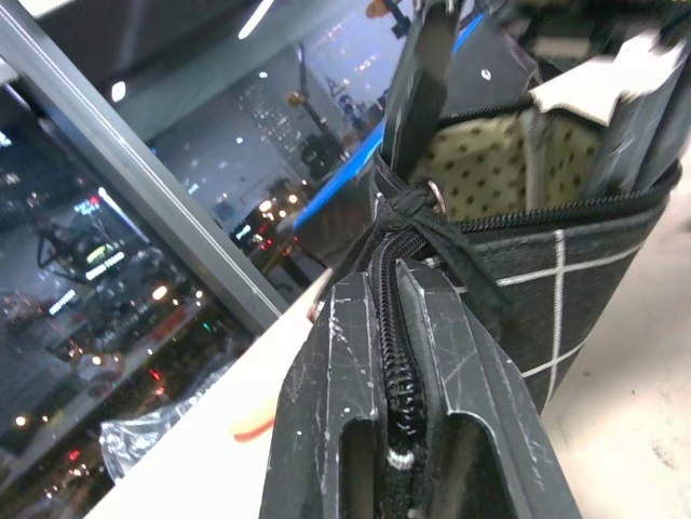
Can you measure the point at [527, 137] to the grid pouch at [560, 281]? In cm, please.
7.5 cm.
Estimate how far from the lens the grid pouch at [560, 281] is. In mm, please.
126 mm.
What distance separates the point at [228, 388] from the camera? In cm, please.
56.0 cm.
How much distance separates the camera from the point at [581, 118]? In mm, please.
157 mm.
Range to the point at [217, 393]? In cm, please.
57.9 cm.
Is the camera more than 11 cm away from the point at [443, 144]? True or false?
True.
